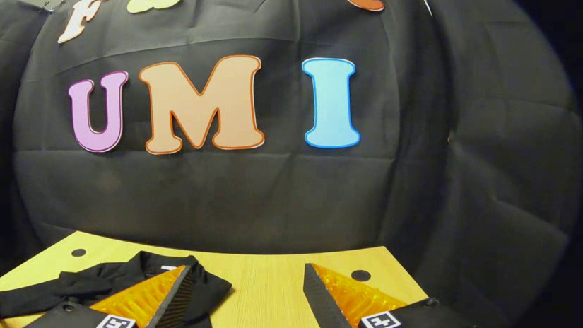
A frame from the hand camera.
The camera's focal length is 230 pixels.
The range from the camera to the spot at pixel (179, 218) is 62.1 cm.
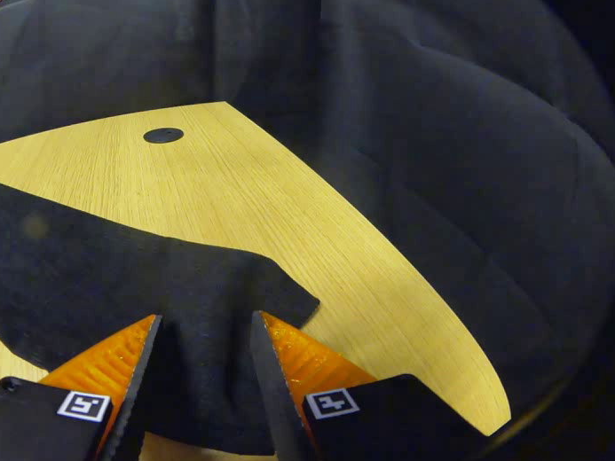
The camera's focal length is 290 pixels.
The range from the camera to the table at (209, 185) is 24.8 cm.
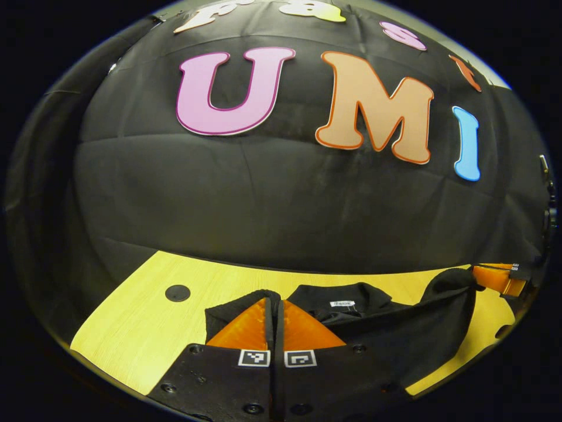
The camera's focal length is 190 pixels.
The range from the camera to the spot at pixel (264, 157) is 37.4 cm.
